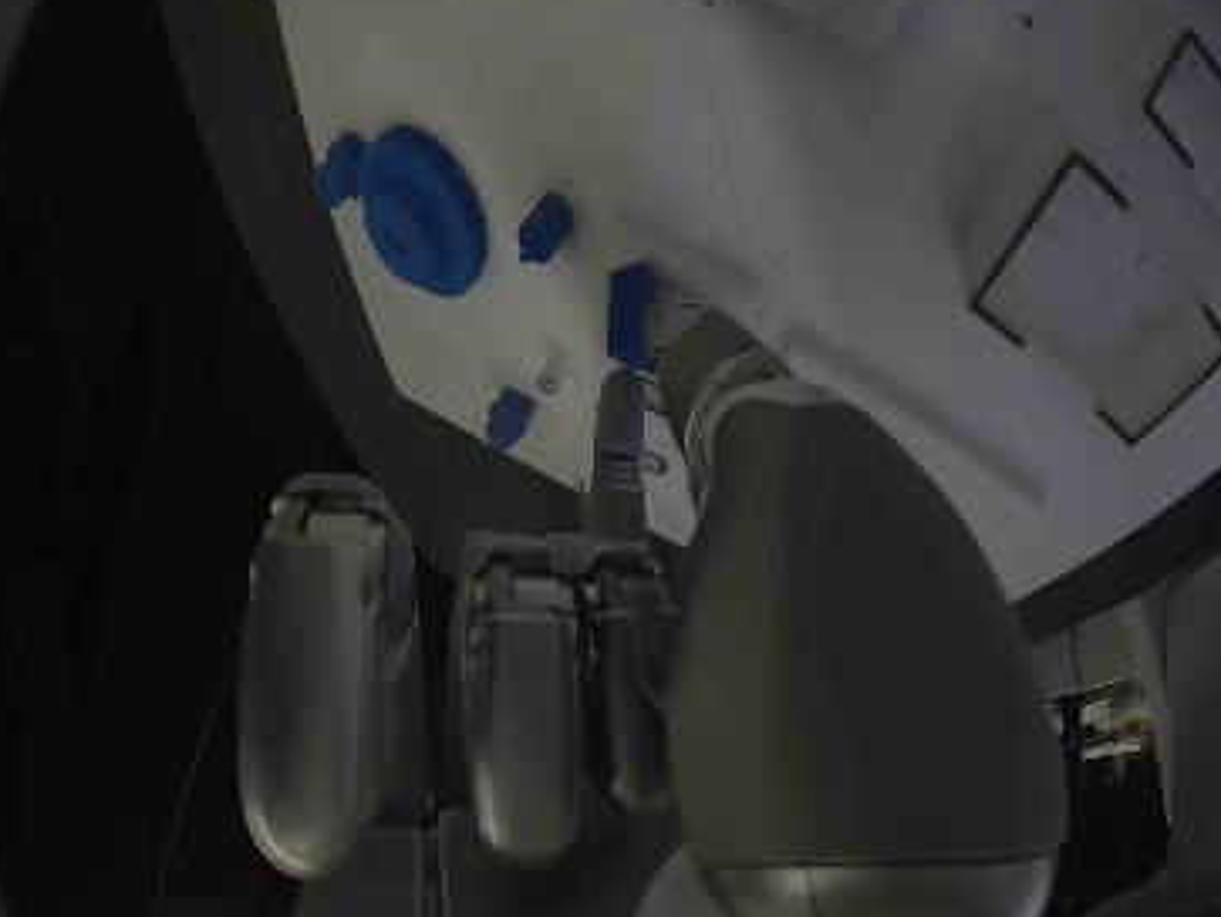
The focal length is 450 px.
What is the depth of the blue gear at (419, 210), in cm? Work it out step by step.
Physical span: about 6.1 cm
Opposite edges: (382, 136), (461, 293)
Apparent span = sqrt((461 - 382)^2 + (293 - 136)^2) = 176 px
Depth = focal length * physical span / apparent span = 450 * 6.1 / 176 = 15.6 cm
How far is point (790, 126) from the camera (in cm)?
10.0
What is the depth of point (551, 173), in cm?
13.4
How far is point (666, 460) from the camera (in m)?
0.215
